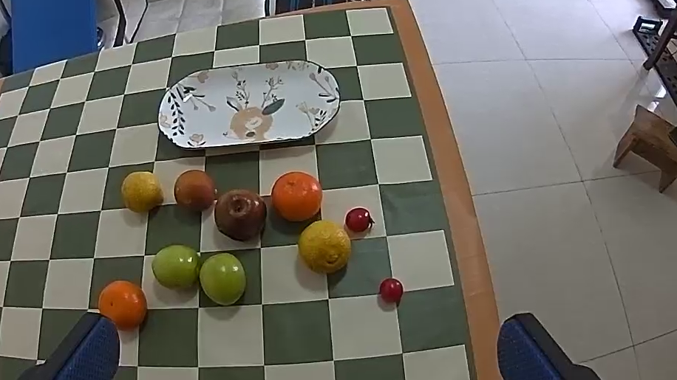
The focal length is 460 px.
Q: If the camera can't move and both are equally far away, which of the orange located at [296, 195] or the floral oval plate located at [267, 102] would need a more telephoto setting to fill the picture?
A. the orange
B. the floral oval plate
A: A
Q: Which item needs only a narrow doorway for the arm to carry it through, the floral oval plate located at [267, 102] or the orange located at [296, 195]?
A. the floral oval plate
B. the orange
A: B
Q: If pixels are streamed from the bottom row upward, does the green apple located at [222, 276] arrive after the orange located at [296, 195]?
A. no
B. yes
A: A
